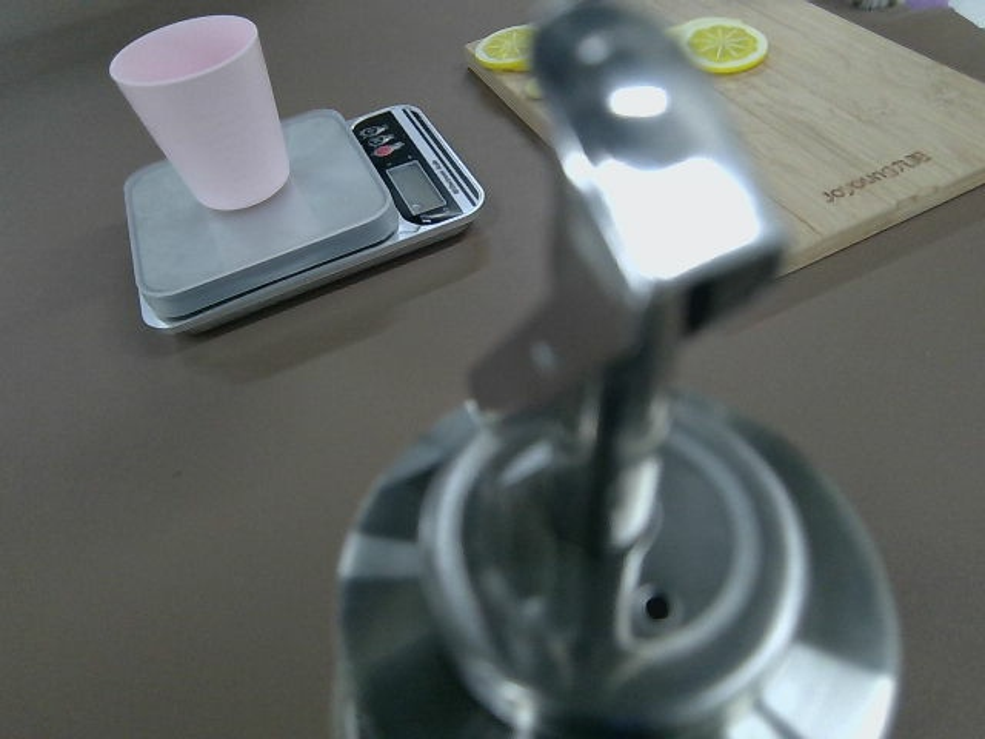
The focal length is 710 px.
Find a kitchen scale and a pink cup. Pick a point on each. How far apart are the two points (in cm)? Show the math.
Kitchen scale: at (377, 188), depth ≈ 41.1 cm
Pink cup: at (193, 77), depth ≈ 33.9 cm
Offset across the image ≈ 8.4 cm
Depth offset = 41.1 − 33.9 = 7.2 cm
Total distance = √(offset across the image² + depth offset²) = √(8.4² + 7.2²) = 11.1 cm
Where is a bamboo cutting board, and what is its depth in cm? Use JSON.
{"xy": [864, 134], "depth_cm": 41.4}
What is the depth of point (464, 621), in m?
0.133
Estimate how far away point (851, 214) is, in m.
0.371
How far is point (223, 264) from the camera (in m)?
0.382
